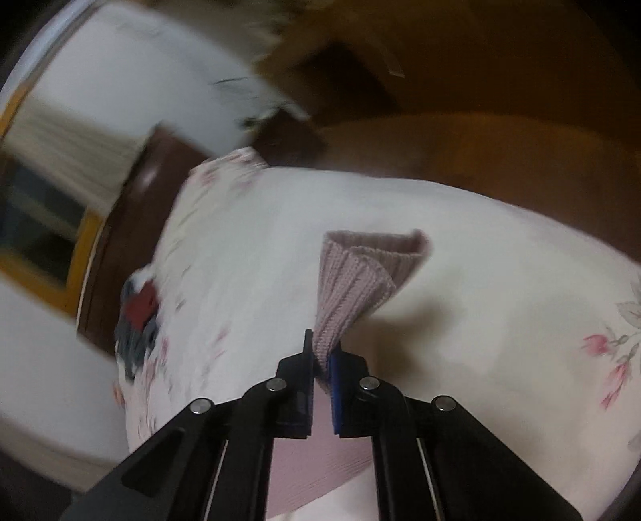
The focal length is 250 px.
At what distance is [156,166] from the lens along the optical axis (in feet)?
4.072

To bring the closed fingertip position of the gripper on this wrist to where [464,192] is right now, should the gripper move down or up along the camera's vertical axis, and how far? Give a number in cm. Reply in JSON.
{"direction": "up", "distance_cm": 10.8}

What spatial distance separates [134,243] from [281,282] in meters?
1.588

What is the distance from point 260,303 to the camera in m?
0.346

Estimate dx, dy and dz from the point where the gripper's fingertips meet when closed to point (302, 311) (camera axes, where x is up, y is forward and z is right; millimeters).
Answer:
(-6, 138, -20)

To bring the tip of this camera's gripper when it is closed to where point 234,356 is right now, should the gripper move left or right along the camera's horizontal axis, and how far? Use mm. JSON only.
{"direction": "left", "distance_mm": 133}

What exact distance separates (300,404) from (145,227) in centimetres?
175.2

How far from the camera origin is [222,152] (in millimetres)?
1453

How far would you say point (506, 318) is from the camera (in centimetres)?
12.2

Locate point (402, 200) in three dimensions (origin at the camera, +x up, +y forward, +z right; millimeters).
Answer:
(72, 228, 81)

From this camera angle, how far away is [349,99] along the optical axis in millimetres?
1280

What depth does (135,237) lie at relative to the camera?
1314 mm

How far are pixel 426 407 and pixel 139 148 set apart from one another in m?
1.822

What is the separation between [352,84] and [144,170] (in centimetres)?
142.4

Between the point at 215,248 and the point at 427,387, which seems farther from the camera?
the point at 215,248

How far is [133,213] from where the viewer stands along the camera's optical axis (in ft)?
4.139

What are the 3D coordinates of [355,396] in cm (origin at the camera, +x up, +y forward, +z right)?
(-4.1, 7.4, 1.2)

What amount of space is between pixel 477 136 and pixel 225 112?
5.217 ft

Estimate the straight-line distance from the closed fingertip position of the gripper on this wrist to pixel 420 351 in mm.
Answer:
78

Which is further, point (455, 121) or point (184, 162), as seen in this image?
point (184, 162)

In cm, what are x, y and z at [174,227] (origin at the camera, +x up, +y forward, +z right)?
(24.8, 116.0, -79.3)

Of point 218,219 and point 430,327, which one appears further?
point 218,219

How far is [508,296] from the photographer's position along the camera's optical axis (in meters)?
0.126

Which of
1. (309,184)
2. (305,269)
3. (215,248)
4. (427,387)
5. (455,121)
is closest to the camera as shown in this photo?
(427,387)

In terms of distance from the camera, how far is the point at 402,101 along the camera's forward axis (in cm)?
104.1

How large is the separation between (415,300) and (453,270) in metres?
0.037

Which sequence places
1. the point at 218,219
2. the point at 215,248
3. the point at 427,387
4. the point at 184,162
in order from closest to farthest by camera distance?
the point at 427,387 → the point at 215,248 → the point at 218,219 → the point at 184,162
